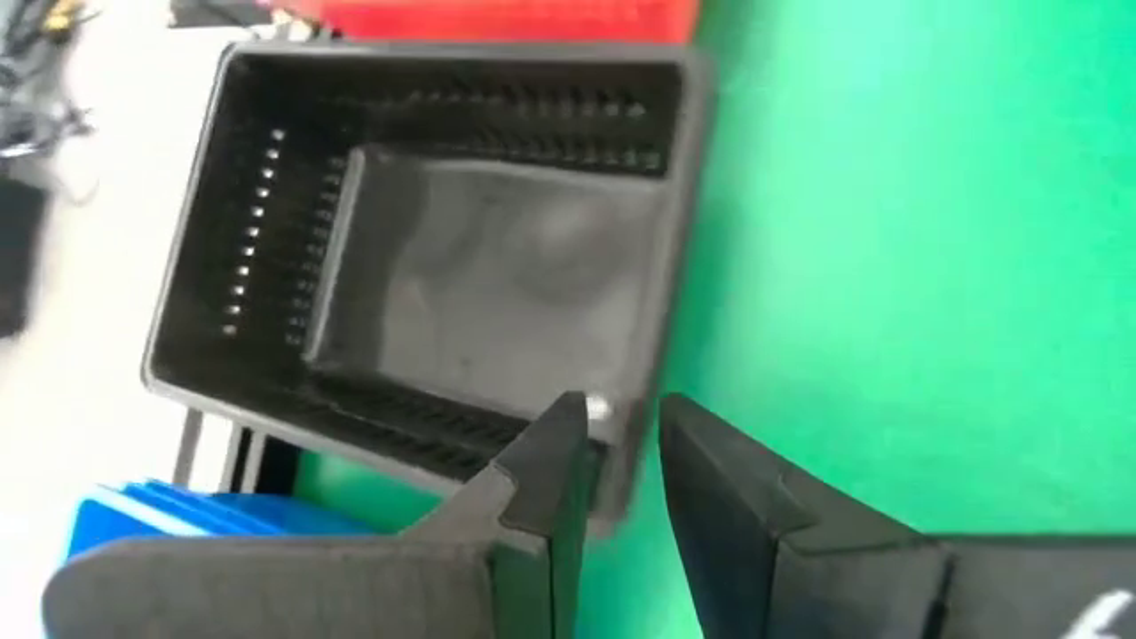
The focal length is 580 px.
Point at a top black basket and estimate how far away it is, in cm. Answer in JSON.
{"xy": [451, 180], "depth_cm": 21.7}
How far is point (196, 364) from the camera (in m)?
0.19
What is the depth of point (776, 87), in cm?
18.2
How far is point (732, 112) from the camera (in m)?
0.19
